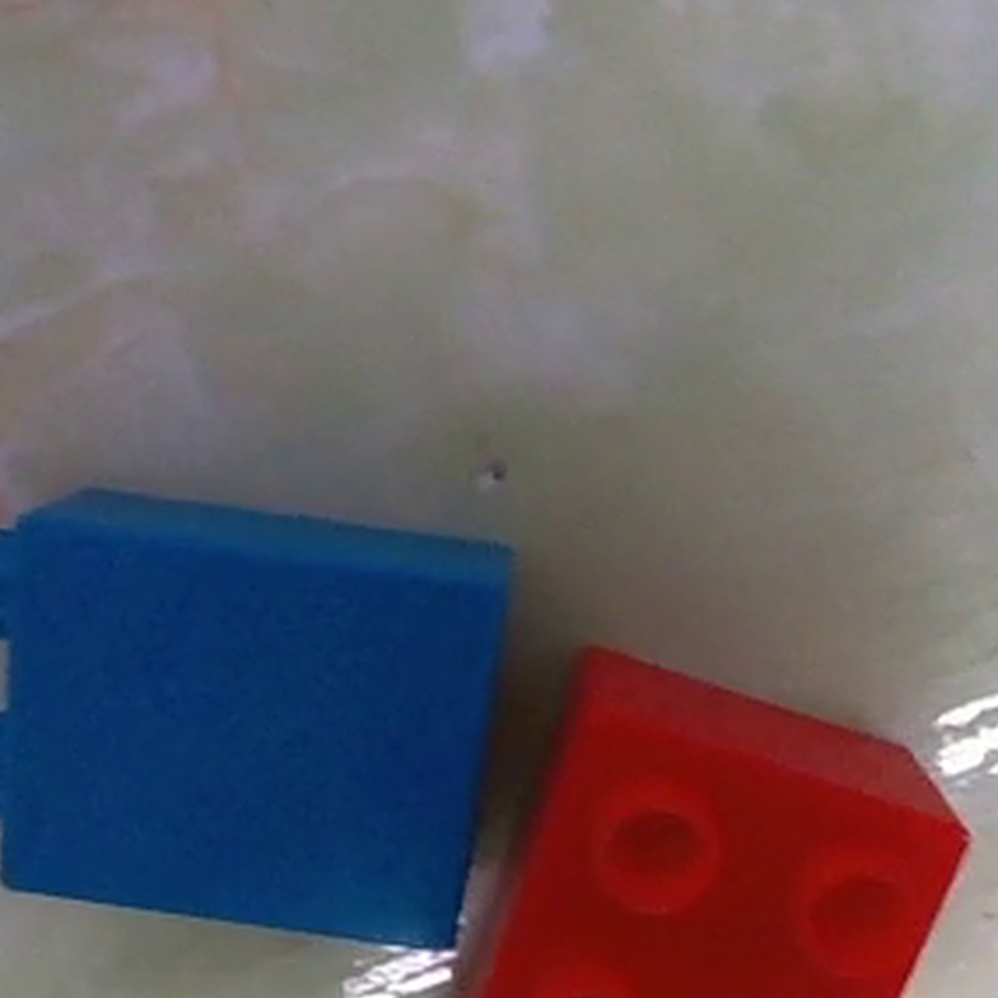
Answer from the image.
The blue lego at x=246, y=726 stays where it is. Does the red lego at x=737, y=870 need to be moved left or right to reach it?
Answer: left
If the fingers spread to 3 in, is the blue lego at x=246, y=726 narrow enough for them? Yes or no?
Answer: yes
